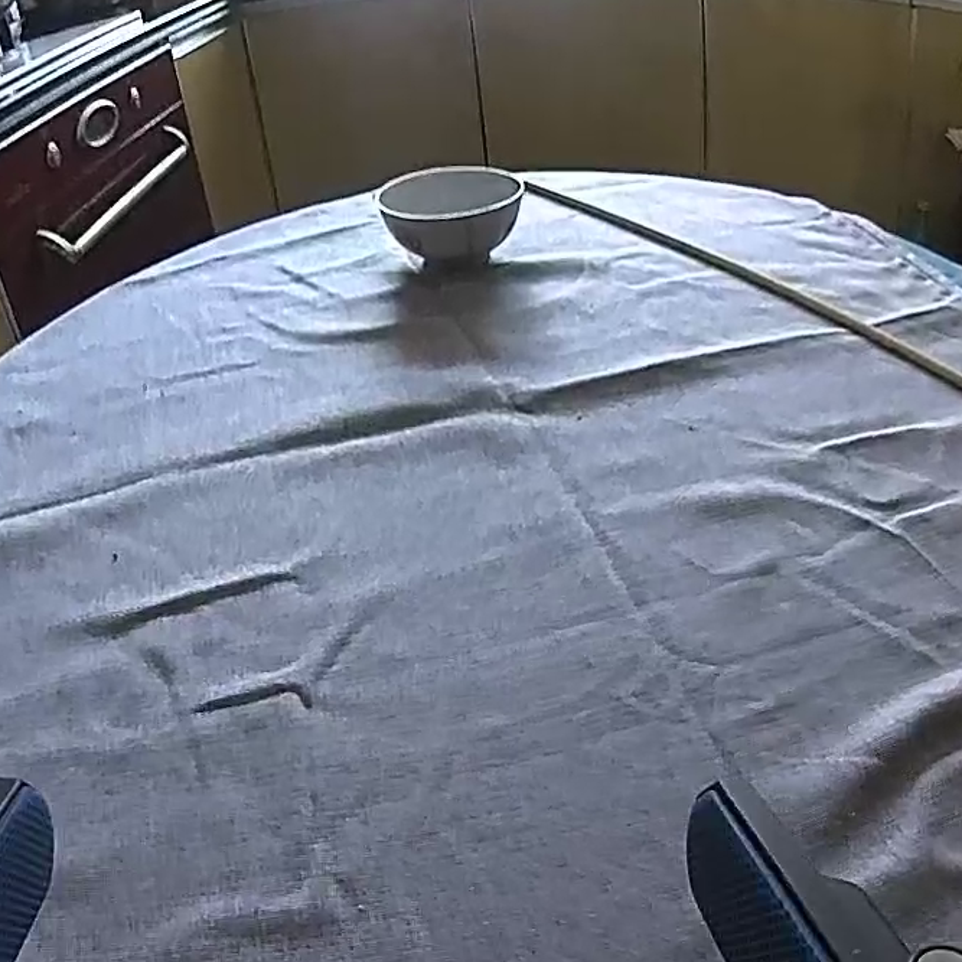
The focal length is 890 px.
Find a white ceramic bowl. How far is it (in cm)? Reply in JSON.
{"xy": [449, 214], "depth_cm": 61.1}
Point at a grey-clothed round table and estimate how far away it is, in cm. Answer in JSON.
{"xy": [509, 711], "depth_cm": 35.1}
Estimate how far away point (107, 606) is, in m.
0.431
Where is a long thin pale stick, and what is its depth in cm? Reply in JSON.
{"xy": [811, 307], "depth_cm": 55.3}
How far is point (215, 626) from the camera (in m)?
0.410
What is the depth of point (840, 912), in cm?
8.0
